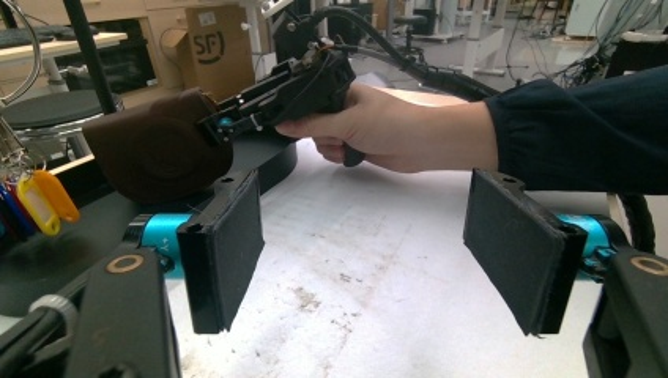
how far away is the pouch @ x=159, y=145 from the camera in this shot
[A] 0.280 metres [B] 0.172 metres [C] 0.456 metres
A
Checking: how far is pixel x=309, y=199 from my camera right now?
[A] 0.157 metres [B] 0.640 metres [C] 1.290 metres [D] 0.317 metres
D
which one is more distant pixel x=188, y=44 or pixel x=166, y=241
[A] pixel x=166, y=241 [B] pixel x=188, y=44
B
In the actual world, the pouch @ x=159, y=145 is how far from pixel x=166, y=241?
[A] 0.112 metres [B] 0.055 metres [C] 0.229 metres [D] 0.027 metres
C
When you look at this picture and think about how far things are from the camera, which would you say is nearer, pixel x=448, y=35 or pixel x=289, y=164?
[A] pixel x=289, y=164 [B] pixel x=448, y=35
A
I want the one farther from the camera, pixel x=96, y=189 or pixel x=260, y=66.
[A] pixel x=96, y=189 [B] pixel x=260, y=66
B
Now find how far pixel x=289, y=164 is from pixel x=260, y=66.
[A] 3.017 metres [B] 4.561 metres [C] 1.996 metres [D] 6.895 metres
C
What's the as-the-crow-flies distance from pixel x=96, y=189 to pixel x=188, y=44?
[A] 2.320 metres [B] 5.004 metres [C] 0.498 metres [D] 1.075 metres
A
